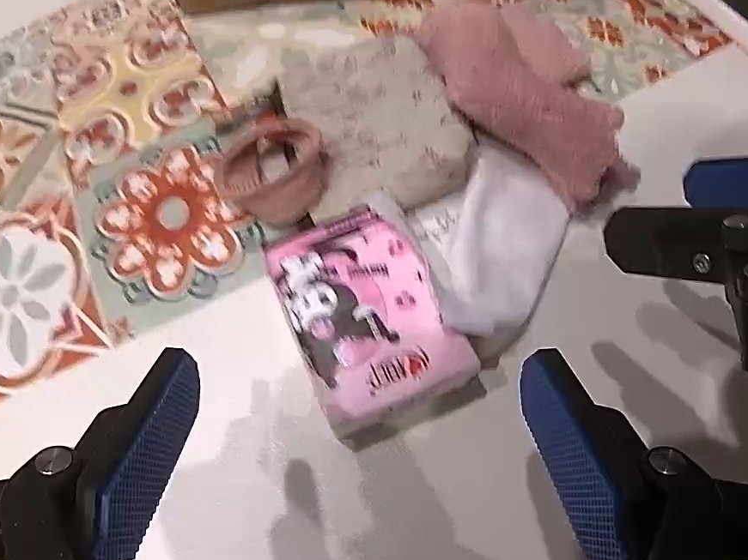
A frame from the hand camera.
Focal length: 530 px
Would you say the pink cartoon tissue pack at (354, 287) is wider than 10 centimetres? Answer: no
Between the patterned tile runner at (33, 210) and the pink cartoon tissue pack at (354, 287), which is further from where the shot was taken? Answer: the patterned tile runner
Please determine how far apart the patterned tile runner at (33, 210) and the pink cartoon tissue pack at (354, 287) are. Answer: 17.2 centimetres
